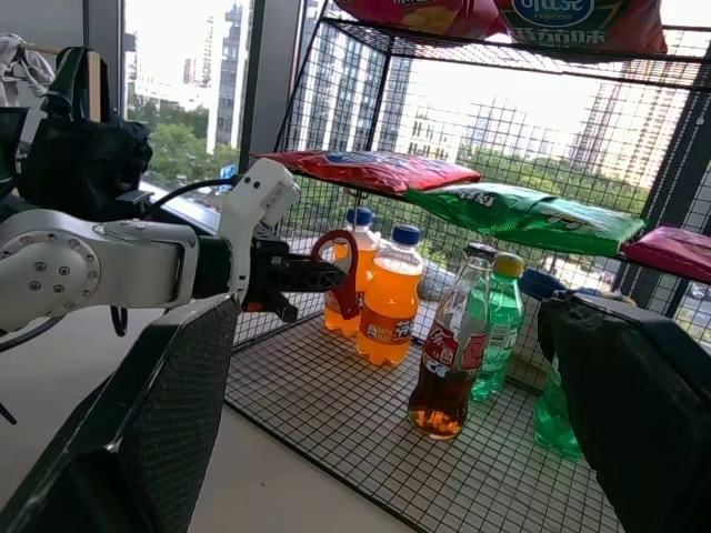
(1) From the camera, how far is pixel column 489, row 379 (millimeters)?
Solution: Depth: 441 mm.
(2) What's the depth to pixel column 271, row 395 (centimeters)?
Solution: 40.1 cm.
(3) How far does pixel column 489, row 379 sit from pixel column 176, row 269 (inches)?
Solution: approx 12.4 in
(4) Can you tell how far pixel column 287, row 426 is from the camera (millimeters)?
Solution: About 367 mm from the camera.
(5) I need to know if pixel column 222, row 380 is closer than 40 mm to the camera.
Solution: No
